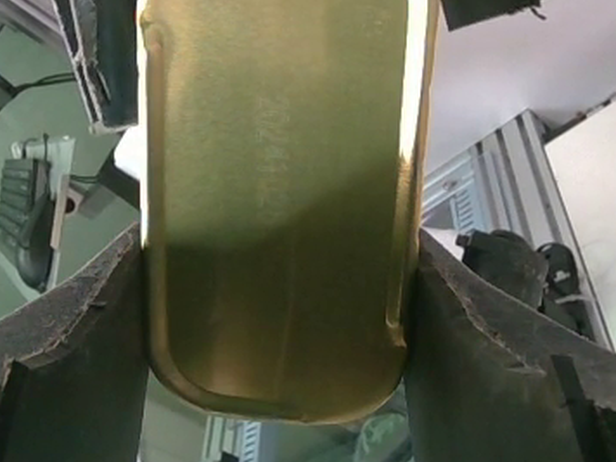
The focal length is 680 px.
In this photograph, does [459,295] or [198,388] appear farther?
[198,388]

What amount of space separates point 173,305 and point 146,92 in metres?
0.039

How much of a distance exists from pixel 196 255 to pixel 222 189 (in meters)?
0.013

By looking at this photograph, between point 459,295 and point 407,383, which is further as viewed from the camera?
point 407,383

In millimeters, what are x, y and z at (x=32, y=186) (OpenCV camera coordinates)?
(-331, -54, 796)

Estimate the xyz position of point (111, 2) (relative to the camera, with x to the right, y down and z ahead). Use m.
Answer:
(-0.051, -0.060, 0.170)

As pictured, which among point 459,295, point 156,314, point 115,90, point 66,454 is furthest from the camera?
point 115,90

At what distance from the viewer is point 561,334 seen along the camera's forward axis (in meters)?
0.091

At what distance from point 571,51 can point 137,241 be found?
29.07 inches

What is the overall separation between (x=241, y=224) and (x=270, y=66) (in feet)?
0.093

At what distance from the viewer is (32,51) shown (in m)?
0.752

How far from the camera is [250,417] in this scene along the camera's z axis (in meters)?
0.133

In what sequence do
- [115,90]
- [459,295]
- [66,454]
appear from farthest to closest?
[115,90]
[459,295]
[66,454]

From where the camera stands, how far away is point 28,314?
0.311ft

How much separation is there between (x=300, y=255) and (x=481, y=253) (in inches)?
17.38

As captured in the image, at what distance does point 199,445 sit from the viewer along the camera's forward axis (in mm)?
1007

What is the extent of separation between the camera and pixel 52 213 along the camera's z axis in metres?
0.732

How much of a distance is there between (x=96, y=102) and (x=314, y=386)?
73mm

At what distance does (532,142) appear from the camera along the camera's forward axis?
76.9 centimetres

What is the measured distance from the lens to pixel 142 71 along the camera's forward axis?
0.113 m

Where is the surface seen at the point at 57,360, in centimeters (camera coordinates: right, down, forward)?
(-2.9, 1.5, 7.9)

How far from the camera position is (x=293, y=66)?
4.38 inches

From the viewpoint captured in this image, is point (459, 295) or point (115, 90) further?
point (115, 90)
